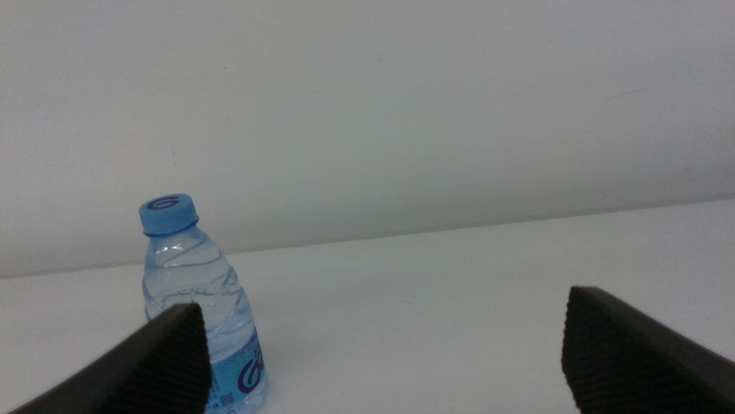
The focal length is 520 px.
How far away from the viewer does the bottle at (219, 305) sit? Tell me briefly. 33.3cm from the camera.
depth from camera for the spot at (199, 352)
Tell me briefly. Maybe 11.7cm.
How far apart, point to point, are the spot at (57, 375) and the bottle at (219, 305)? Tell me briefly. Close to 21.1cm.
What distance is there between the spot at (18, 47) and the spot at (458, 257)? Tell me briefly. About 53.0cm.
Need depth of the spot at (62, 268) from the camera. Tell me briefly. Depth: 67.4cm.
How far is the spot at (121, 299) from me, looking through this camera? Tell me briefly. Somewhere near 55.0cm.
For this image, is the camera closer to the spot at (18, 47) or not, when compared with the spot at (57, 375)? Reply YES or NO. NO
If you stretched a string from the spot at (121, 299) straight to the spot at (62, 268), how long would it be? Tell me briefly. It's about 18.1cm.
